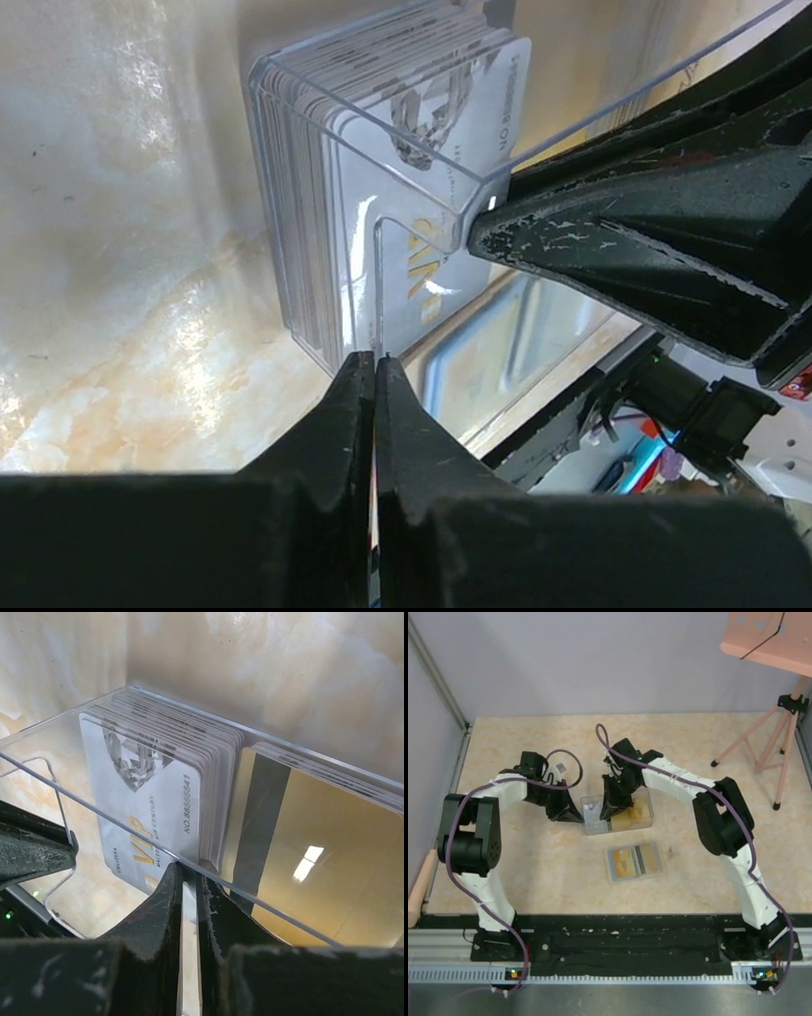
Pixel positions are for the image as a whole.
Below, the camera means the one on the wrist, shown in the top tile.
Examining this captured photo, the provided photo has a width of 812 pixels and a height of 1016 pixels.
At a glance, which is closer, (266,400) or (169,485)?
(169,485)

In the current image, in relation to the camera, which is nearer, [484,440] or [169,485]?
[169,485]

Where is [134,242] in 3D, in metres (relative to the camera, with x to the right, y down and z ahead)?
(-0.060, -0.013, 0.128)

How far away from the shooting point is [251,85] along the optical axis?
0.12m

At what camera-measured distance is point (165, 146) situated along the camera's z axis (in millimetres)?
121

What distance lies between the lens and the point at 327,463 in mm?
81

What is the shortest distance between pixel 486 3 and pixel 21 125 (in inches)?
4.38

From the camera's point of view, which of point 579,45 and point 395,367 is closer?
point 395,367

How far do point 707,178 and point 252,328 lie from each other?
12.3 cm

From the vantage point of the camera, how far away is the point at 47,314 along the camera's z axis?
0.12 m

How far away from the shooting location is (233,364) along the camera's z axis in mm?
175

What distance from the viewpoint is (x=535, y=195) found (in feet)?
0.52

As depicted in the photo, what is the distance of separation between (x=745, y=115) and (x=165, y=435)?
16.8 centimetres

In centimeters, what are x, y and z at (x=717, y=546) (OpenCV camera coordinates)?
(1.6, 1.2, 3.2)

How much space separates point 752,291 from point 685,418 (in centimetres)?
48.9

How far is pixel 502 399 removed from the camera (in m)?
0.35

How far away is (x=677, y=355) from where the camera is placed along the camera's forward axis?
2.178 ft
